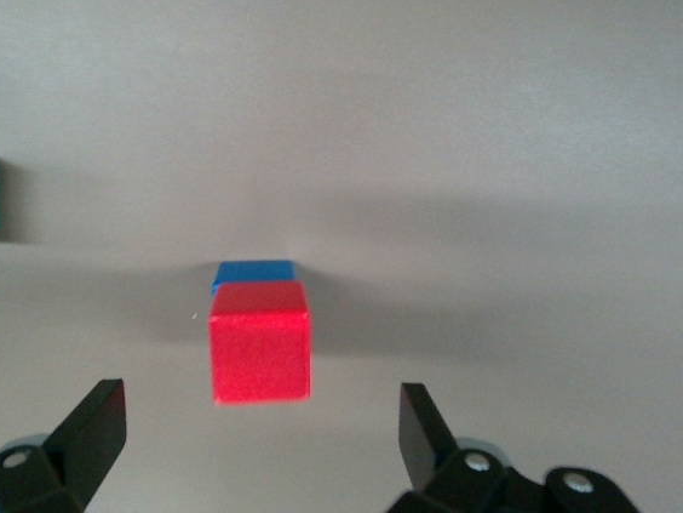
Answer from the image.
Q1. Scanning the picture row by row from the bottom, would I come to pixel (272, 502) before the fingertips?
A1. yes

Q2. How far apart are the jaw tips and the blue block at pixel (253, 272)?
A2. about 137 mm

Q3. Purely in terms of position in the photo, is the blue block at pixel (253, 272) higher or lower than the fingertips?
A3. higher

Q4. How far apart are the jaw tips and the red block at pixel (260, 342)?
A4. about 71 mm

